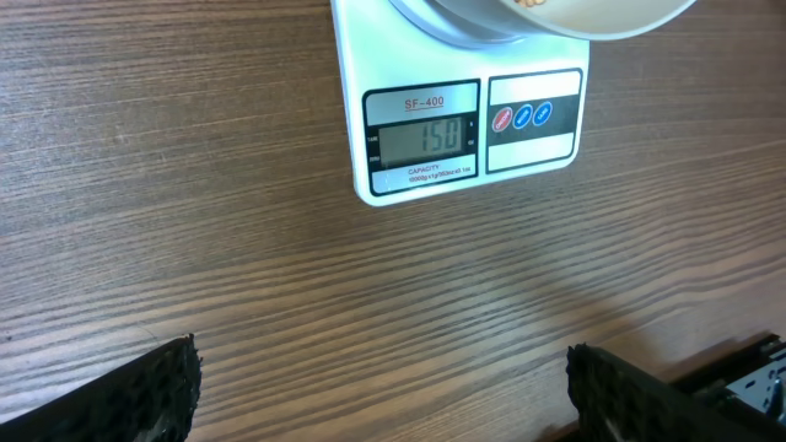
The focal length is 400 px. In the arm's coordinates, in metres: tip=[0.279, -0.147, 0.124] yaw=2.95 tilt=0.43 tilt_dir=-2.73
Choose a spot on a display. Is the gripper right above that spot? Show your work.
Display: at (415, 141)
Spot straight below the gripper: (305, 230)
Error right in the picture: about 0.057 m
Error up in the picture: about 0.049 m
Picture right, in the arm's axes = (cos(yaw), sin(yaw)) = (cos(2.95), sin(2.95)) = (-0.982, 0.190)
Picture up, in the arm's axes = (-sin(yaw), cos(yaw)) = (-0.190, -0.982)
Move = error right * picture right + error up * picture up = 0.057 * (-0.982, 0.190) + 0.049 * (-0.190, -0.982) = (-0.065, -0.037) m
New position = tip + move = (0.279, -0.147) + (-0.065, -0.037) = (0.214, -0.184) m
Distance to move = sqrt((-0.065)^2 + (-0.037)^2) = 0.075 m
Lined up (within 0.02 m)? 0.075 >= 0.02, so no
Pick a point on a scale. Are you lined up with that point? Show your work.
Scale: at (464, 92)
Spot straight below the gripper: (305, 230)
Error right in the picture: about 0.083 m
Error up in the picture: about 0.075 m
Picture right, in the arm's axes = (cos(yaw), sin(yaw)) = (cos(2.95), sin(2.95)) = (-0.982, 0.190)
Picture up, in the arm's axes = (-sin(yaw), cos(yaw)) = (-0.190, -0.982)
Move = error right * picture right + error up * picture up = 0.083 * (-0.982, 0.190) + 0.075 * (-0.190, -0.982) = (-0.096, -0.058) m
New position = tip + move = (0.279, -0.147) + (-0.096, -0.058) = (0.183, -0.205) m
Distance to move = sqrt((-0.096)^2 + (-0.058)^2) = 0.112 m
Lined up (within 0.02 m)? 0.112 >= 0.02, so no
